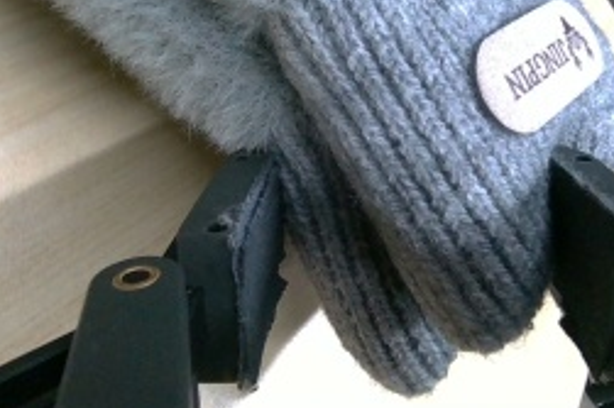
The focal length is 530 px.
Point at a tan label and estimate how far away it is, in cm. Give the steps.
Position in the image: (539, 67)
Edge pixels: (510, 22), (563, 107)
Size in pixels = sqrt((563 - 510)^2 + (107 - 22)^2) = 100 px
True size ≈ 1.8 cm
Distance from the camera = focal length * true size / size in pixels = 530 * 1.8 / 100 = 9.5 cm
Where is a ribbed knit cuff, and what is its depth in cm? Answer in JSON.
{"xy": [417, 174], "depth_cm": 8.4}
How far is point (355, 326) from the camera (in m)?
0.097
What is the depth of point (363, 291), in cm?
9.5
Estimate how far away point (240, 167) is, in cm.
8.9
